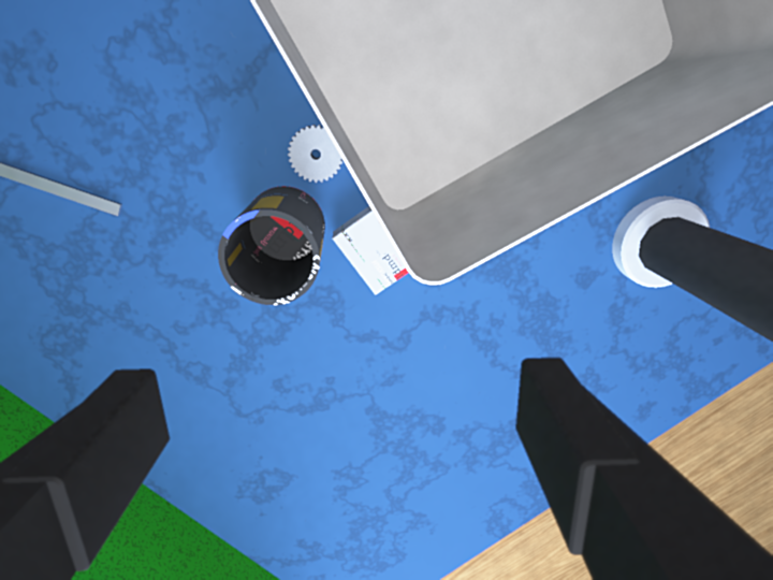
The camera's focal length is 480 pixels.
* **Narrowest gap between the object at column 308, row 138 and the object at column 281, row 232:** 0.014 metres
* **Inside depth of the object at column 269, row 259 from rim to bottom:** 0.100 metres
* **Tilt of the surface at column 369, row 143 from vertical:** 90°
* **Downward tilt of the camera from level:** 68°
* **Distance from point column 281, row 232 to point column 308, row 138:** 0.092 metres
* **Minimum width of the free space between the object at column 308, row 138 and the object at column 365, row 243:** 0.043 metres
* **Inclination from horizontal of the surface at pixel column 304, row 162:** 0°
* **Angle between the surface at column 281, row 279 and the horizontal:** 90°
